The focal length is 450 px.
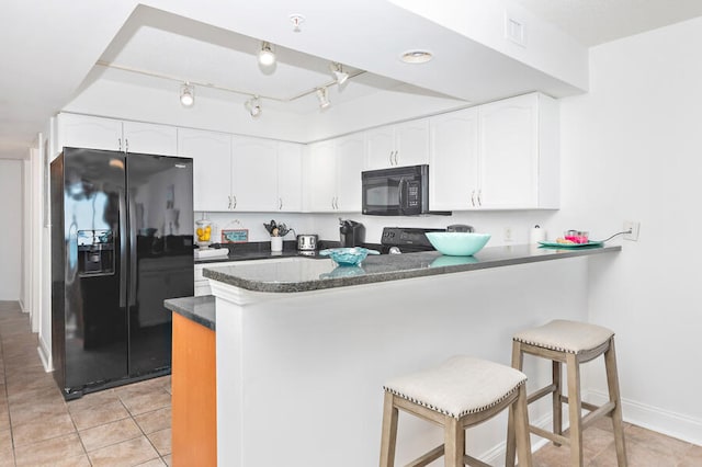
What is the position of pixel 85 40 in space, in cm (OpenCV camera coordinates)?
(-125, -91, 211)

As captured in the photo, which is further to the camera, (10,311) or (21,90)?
(10,311)

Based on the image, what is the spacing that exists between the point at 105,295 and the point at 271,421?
240cm

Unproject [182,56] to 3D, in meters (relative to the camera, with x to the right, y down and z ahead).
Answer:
(-1.17, -1.23, 3.12)

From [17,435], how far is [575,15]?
4.05 metres

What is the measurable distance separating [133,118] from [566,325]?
3552mm

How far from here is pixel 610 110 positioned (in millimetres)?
2900

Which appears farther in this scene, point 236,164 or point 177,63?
point 236,164

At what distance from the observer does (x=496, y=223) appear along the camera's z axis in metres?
3.55

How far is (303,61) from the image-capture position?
10.7ft

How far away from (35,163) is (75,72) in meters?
3.04

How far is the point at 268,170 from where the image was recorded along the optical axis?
467 cm

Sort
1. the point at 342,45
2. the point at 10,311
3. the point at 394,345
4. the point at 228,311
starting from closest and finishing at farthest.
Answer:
the point at 228,311
the point at 394,345
the point at 342,45
the point at 10,311

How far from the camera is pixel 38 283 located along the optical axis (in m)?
4.66

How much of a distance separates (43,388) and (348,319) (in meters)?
3.03

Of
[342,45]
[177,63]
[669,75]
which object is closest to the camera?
[342,45]

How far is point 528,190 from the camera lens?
9.85 ft

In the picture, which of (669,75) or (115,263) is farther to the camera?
(115,263)

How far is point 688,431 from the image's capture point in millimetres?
2645

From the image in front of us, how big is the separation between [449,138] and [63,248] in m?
2.95

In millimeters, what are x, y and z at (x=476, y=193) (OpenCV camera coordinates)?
(926, -295, 3326)

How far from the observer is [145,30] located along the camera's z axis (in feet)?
8.88

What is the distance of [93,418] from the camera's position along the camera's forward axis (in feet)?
9.53
